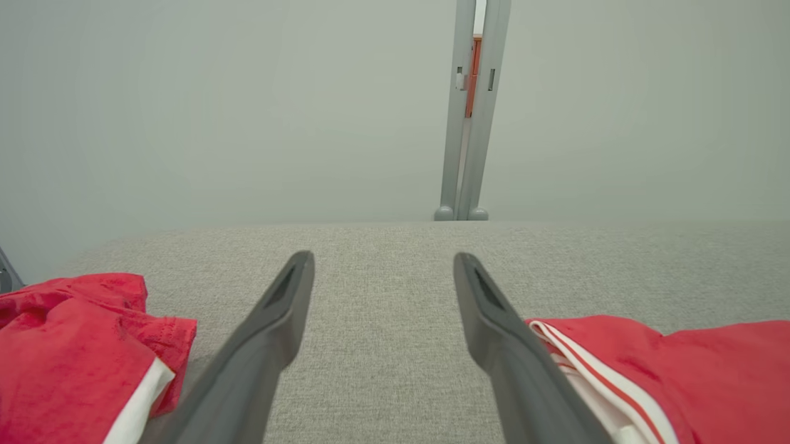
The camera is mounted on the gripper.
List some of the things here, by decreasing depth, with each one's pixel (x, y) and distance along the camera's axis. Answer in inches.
- grey metal post: [470, 173]; 26.9 in
- grey metal post: [461, 72]; 23.4 in

